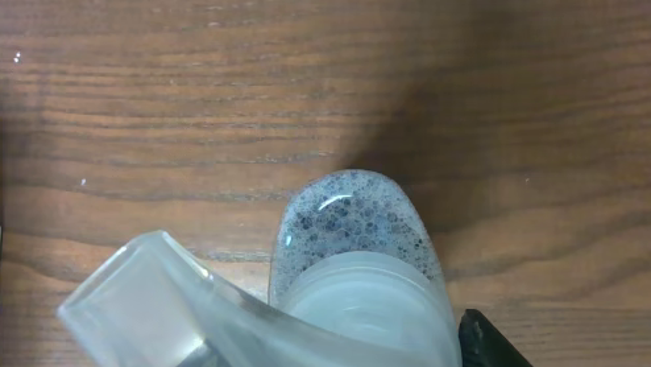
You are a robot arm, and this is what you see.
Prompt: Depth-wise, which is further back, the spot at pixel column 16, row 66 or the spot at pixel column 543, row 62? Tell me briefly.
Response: The spot at pixel column 16, row 66, by depth.

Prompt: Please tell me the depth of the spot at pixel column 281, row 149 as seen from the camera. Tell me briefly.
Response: 8.4 in or so.

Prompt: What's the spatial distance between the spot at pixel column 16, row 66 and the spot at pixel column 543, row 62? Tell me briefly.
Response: Estimated: 10.4 in.

